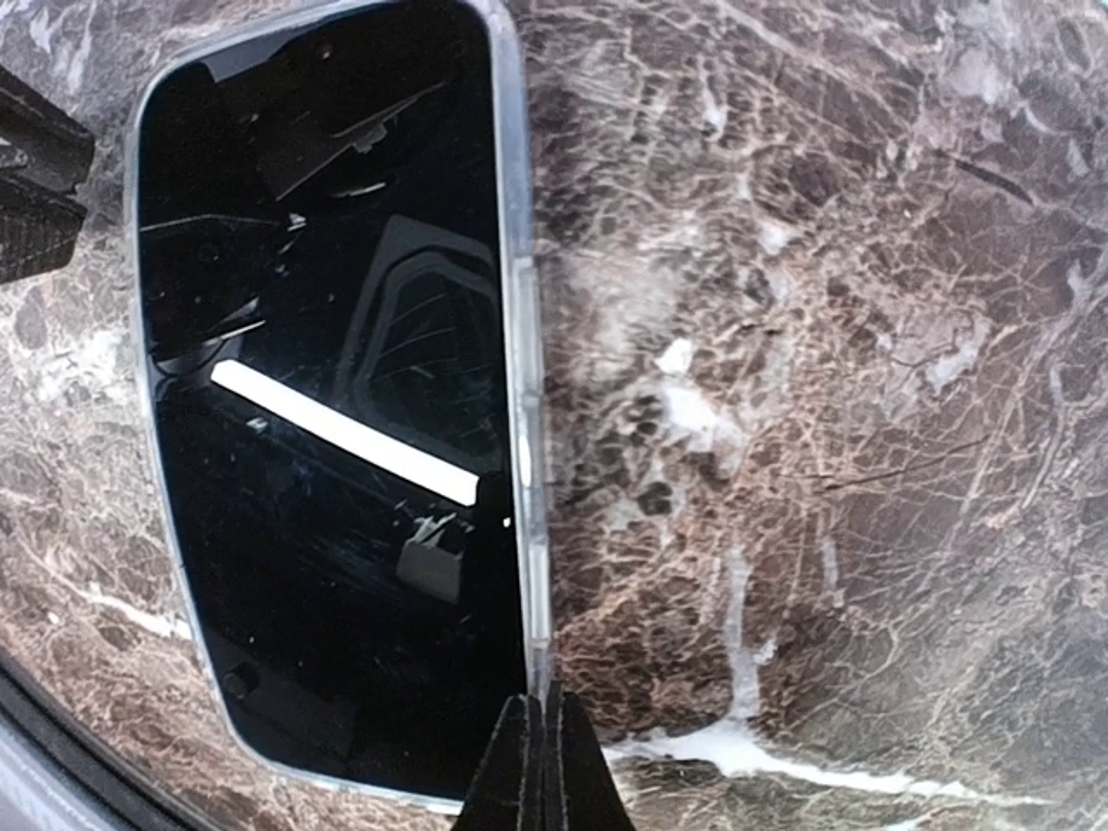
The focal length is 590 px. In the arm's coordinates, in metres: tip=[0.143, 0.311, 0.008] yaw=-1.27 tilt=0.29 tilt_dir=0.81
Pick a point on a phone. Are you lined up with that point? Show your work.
Phone: at (329, 189)
Where the gripper would land: (547, 686)
Error right in the image ≈ -0.032 m
Error up in the image ≈ 0.087 m
Image right, in the arm's axes = (cos(yaw), sin(yaw)) = (cos(-1.27), sin(-1.27)) = (0.296, -0.955)
Image up, in the arm's axes = (-sin(yaw), cos(yaw)) = (0.955, 0.296)
Move = error right × image right + error up × image up = -0.032 × (0.296, -0.955) + 0.087 × (0.955, 0.296) = (0.074, 0.056) m
New position = tip + move = (0.143, 0.311) + (0.074, 0.056) = (0.217, 0.367) m
Length of the move = √(0.074² + 0.056²) = 0.093 m
Lined up (within 0.02 m)? 0.093 ≥ 0.02, so no
